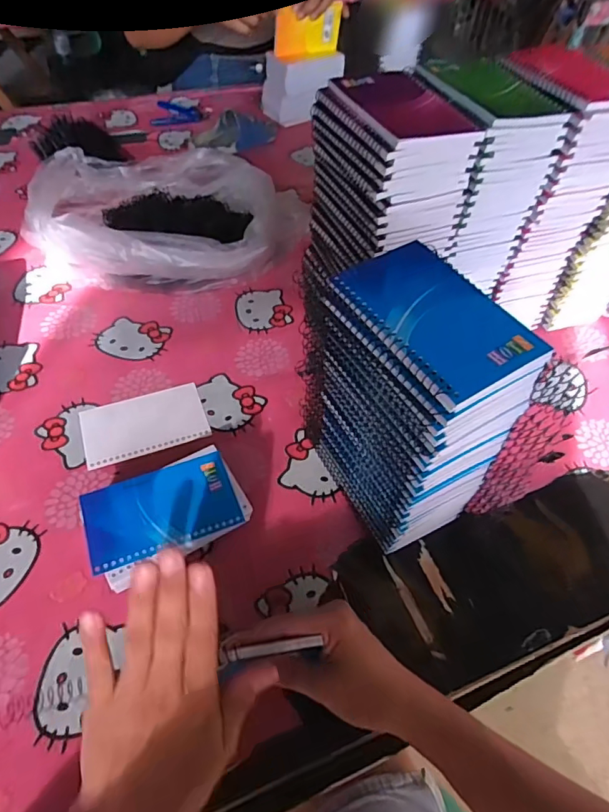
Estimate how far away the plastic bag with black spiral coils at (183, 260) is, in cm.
70.2
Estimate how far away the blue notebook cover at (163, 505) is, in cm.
44.2
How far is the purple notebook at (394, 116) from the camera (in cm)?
41.9
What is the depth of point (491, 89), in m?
0.44
